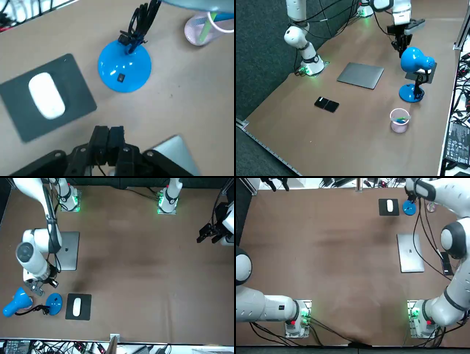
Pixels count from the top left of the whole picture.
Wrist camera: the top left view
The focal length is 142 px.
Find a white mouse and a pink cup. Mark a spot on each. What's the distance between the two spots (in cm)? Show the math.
White mouse: at (47, 100), depth ~ 33.7 cm
Pink cup: at (203, 27), depth ~ 32.8 cm
Offset in the image plane ~ 40.5 cm
Depth offset = 33.7 - 32.8 = 0.9 cm
Straight-line distance = sqrt(offset in the image plane**2 + depth offset**2) = sqrt(40.5**2 + 0.9**2) = 40.5 cm
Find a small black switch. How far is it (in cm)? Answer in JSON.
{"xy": [120, 78], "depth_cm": 35.8}
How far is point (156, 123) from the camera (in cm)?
37.7
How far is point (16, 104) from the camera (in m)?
0.355
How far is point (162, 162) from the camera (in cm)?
8.6
